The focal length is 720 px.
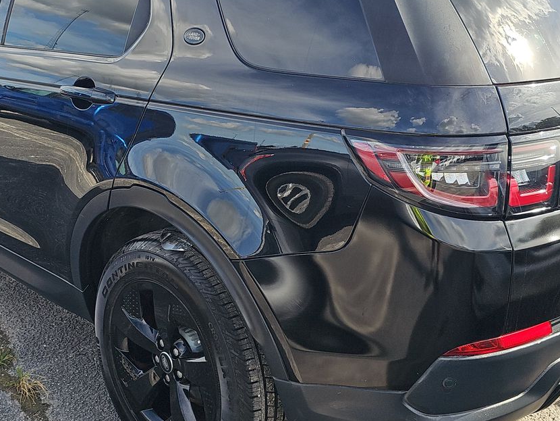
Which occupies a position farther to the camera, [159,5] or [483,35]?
[159,5]

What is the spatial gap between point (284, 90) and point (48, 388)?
165 centimetres

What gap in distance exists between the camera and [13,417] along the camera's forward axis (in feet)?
8.57

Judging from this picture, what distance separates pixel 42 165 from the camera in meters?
2.53

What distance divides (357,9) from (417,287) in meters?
0.69

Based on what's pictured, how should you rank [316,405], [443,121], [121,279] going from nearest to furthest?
[443,121], [316,405], [121,279]

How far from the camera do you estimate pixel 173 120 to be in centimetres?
205

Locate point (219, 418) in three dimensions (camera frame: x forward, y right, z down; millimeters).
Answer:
(2087, -174, 591)

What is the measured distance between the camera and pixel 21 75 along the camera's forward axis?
2.57 m

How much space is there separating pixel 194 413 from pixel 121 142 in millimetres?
859

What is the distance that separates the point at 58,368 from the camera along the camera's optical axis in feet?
9.61

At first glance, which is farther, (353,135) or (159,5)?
(159,5)

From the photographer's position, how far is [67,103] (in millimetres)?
2377

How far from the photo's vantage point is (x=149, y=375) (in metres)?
2.32

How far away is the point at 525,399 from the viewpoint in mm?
1867

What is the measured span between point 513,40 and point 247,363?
1.08 metres

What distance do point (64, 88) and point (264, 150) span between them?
36.3 inches

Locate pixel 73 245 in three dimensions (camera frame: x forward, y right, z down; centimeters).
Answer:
(248, -71, 12)

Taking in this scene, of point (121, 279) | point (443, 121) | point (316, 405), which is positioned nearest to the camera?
point (443, 121)

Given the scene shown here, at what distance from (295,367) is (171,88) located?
33.8 inches

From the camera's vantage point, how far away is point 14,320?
3.29 meters

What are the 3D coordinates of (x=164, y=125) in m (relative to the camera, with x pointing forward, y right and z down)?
(2.07, -0.34, -0.25)
